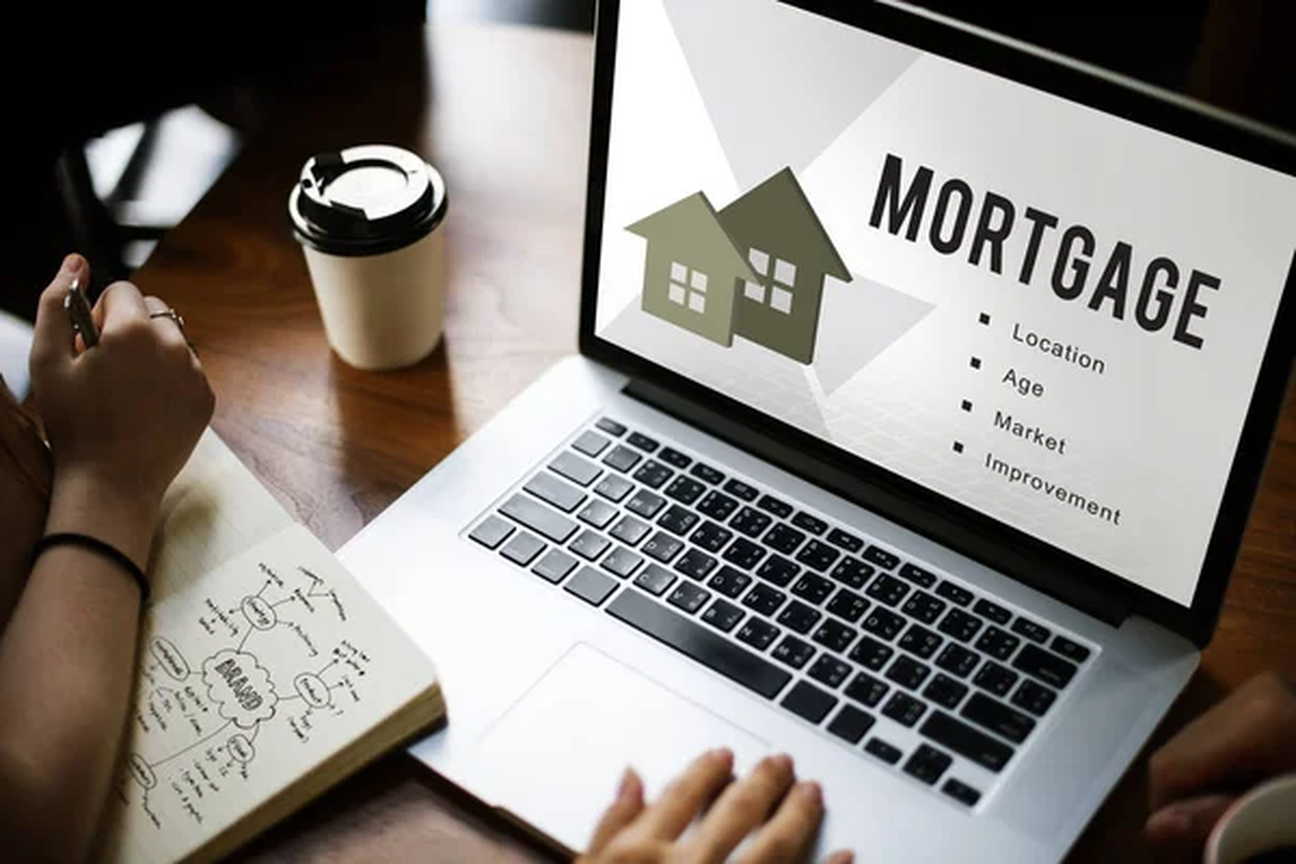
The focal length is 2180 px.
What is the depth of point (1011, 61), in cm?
91.1
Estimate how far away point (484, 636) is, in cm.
98.5
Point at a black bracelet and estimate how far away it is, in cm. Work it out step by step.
Position in the image: (96, 549)
Edge pixels: (46, 536), (147, 577)
Size in pixels = √((147 − 46)² + (577 − 536)²) = 109 px
True size ≈ 4.8 cm
Depth = focal length × true size ÷ size in pixels = 2180 × 4.8 ÷ 109 = 96.0 cm
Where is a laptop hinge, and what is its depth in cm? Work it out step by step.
Position in the image: (893, 508)
Edge pixels: (629, 383), (1126, 616)
Size in pixels = √((1126 − 629)² + (616 − 383)²) = 549 px
True size ≈ 26.0 cm
Depth = focal length × true size ÷ size in pixels = 2180 × 26.0 ÷ 549 = 103.2 cm
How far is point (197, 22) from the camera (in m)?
1.422
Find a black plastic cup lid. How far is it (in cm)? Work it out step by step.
Position in the image: (366, 201)
Edge pixels: (288, 208), (443, 193)
Size in pixels = √((443 − 288)² + (208 − 193)²) = 156 px
True size ≈ 7.7 cm
Depth = focal length × true size ÷ size in pixels = 2180 × 7.7 ÷ 156 = 107.6 cm
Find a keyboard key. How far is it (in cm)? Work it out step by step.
Position in the image: (700, 644)
Edge pixels: (612, 601), (783, 687)
Size in pixels = √((783 − 612)² + (687 − 601)²) = 191 px
True size ≈ 8.6 cm
Depth = focal length × true size ÷ size in pixels = 2180 × 8.6 ÷ 191 = 98.2 cm
